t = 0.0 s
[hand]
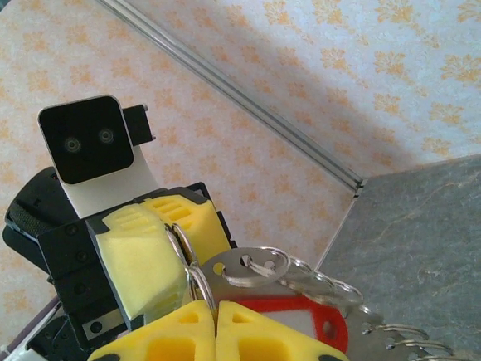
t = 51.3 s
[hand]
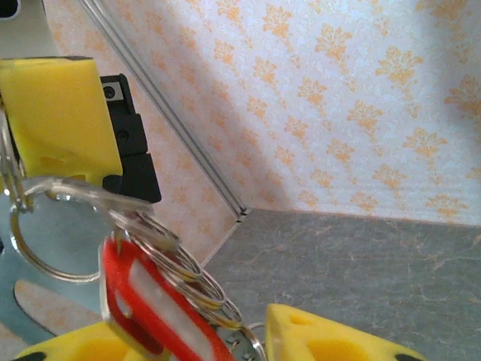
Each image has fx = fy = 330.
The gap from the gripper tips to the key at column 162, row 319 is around 3.9 cm.
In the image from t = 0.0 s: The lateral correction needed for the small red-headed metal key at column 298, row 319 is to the right.
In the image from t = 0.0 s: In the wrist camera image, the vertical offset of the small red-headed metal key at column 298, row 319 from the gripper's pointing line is 1.4 cm down.
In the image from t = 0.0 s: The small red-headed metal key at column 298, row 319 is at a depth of 11.1 cm.
